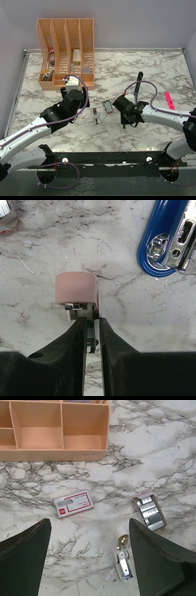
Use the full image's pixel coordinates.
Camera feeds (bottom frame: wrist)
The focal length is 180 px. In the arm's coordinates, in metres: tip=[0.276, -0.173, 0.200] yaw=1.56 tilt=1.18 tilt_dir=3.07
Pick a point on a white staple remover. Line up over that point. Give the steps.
White staple remover: at (123, 559)
Spot straight below the gripper: (77, 540)
Error right in the image ~ 0.080 m
Error up in the image ~ -0.034 m
Image right, in the arm's axes = (cos(yaw), sin(yaw)) = (cos(1.56), sin(1.56)) = (0.011, 1.000)
Image up, in the arm's axes = (-sin(yaw), cos(yaw)) = (-1.000, 0.011)
Move = error right * image right + error up * image up = 0.080 * (0.011, 1.000) + (-0.034) * (-1.000, 0.011) = (0.035, 0.080) m
New position = tip + move = (0.276, -0.173) + (0.035, 0.080) = (0.311, -0.093) m
Distance to move = sqrt(0.035**2 + 0.080**2) = 0.087 m
Already lined up (within 0.02 m)? 0.087 >= 0.02, so no
